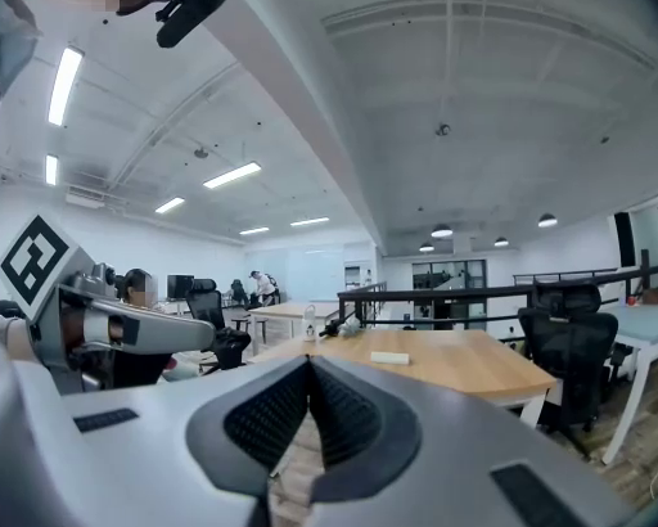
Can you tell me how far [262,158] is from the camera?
11.749 ft

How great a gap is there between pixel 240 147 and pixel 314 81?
2882 mm

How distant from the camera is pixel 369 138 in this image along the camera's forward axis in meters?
2.990

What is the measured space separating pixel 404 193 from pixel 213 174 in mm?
4784

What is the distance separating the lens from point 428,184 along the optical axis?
4.304 metres

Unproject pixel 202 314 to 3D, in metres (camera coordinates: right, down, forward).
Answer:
(-1.442, 0.596, 1.912)

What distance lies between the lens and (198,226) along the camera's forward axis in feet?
17.596

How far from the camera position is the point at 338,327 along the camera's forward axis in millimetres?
1236

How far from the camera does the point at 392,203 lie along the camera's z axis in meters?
5.365

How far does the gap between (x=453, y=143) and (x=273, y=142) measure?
3353 mm

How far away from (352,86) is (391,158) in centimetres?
182.2

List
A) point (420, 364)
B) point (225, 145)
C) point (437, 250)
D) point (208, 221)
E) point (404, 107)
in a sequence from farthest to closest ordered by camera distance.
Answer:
1. point (437, 250)
2. point (208, 221)
3. point (225, 145)
4. point (404, 107)
5. point (420, 364)

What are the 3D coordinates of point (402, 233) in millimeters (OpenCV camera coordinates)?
(2649, -1066, 6678)

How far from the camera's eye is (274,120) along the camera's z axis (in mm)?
2614

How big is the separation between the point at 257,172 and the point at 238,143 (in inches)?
42.31

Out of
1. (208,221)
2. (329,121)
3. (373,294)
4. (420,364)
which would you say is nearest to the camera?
(420,364)

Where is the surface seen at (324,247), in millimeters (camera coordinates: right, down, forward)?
(-138, -506, 6044)

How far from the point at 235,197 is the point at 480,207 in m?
7.242

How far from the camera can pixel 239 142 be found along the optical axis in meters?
2.984

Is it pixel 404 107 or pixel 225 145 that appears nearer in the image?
pixel 404 107

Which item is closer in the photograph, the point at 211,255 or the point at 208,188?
the point at 208,188

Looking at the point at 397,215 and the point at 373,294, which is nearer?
the point at 373,294

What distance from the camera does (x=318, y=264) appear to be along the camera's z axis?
591.8 centimetres
